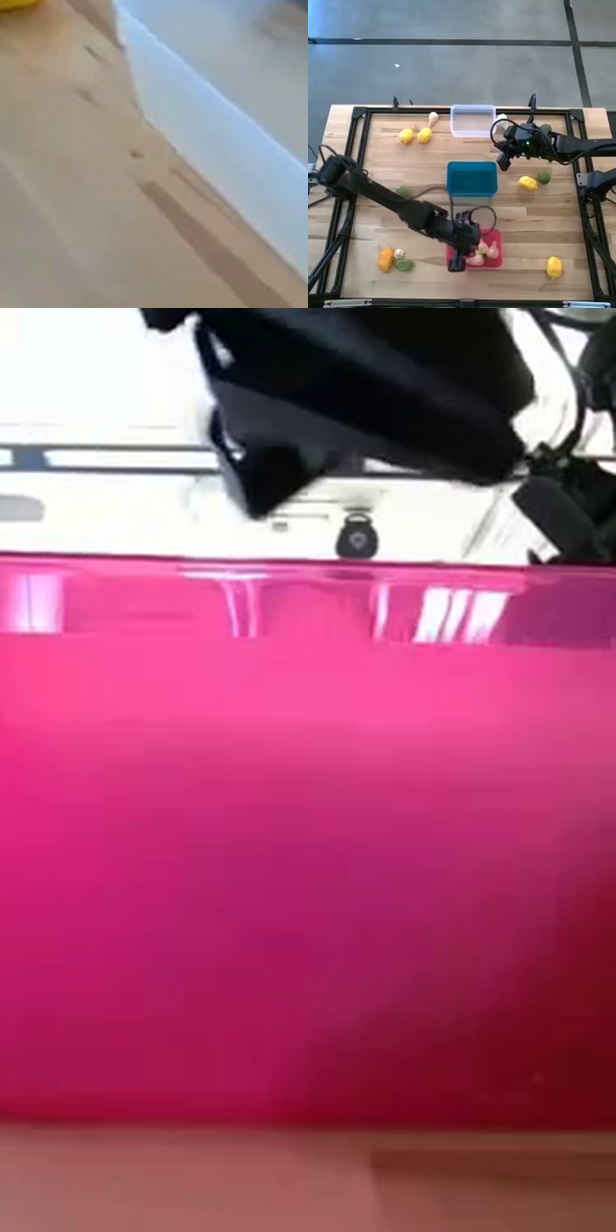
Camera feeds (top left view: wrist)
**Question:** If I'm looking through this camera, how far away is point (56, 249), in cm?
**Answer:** About 28.5 centimetres.

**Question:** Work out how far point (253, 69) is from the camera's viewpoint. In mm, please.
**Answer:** Approximately 347 millimetres.

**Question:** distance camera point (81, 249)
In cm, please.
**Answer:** Close to 28.5 centimetres.

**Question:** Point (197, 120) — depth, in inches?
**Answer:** Around 10.9 inches.

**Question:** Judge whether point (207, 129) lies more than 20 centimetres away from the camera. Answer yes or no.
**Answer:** yes

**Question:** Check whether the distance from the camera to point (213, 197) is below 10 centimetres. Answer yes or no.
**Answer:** no

